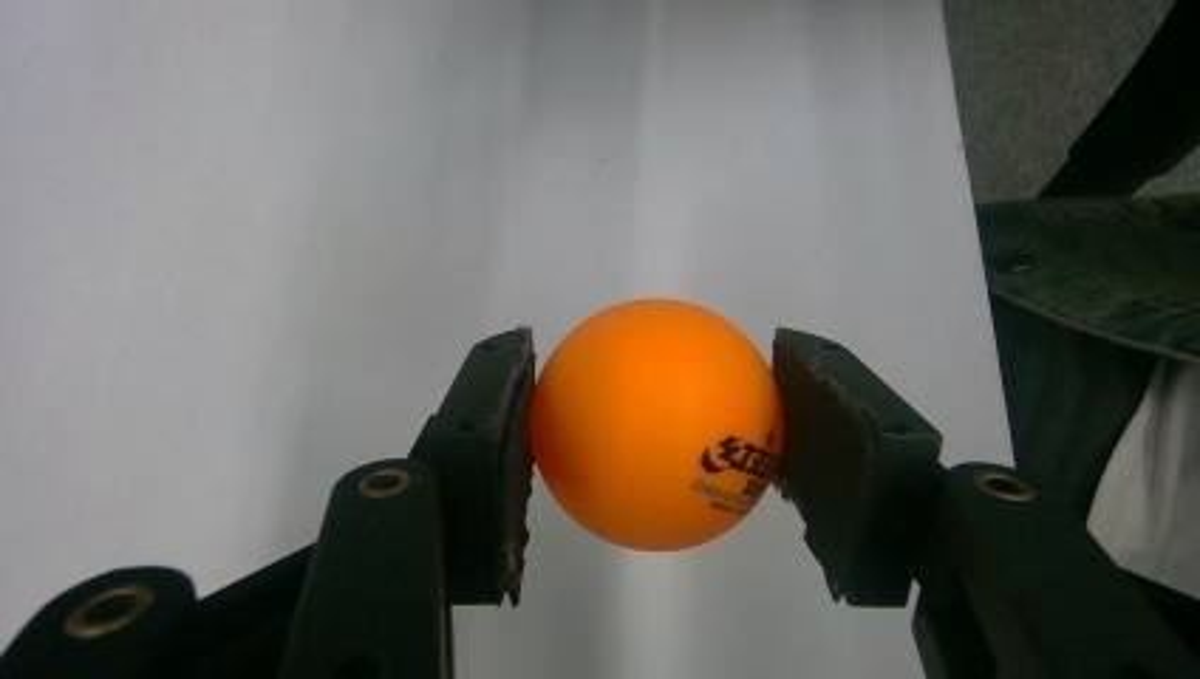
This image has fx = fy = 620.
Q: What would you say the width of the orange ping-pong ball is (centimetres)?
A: 3.6 cm
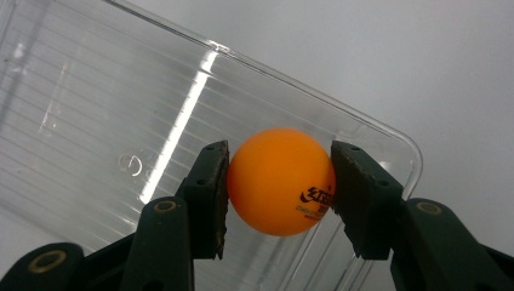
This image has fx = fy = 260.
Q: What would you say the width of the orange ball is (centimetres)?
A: 3.5 cm
